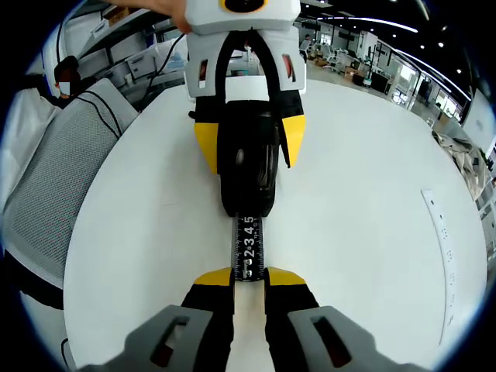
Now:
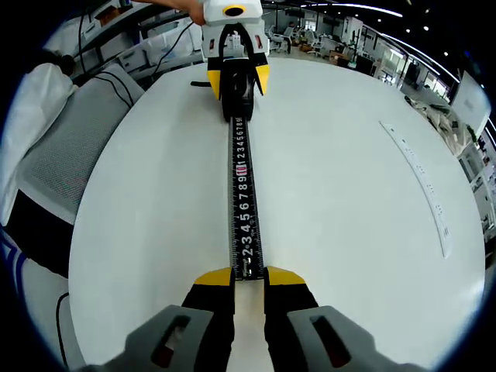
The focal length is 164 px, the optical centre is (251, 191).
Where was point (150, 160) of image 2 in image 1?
[127, 259]
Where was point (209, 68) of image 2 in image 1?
[198, 119]
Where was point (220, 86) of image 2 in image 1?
[218, 158]
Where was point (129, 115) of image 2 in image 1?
[112, 152]
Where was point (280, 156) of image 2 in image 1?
hidden
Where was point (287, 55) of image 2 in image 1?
hidden
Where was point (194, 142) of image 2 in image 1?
[181, 249]
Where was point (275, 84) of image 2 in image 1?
hidden
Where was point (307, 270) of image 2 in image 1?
out of view
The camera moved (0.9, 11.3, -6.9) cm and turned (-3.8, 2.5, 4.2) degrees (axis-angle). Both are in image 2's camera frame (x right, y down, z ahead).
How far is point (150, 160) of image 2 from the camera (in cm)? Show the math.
In image 1: (127, 259)
Lens distortion: too large to triangulate
Depth by eye ≈ 19.2 cm
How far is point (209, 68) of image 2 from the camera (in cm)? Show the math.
In image 1: (198, 119)
Lens distortion: too large to triangulate
Depth by eye ≈ 17.9 cm
